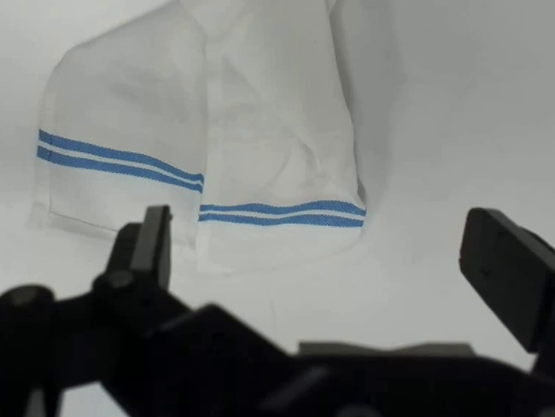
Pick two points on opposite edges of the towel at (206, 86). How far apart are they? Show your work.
Actual span ≈ 23.2 cm
Edges: (46, 88), (340, 85)
Span in pixels = √((340 − 46)² + (88 − 85)²) = 294 px
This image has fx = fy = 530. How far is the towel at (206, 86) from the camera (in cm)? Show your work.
Distance from the camera = focal length × actual span / span in pixels = 530 × 23.2 / 294 = 41.8 cm
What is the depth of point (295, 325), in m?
0.473
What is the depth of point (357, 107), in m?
0.414
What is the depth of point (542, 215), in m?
0.430
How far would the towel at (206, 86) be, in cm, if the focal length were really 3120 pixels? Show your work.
Distance from the camera = focal length × actual span / span in pixels = 3120 × 23.2 / 294 = 246.2 cm
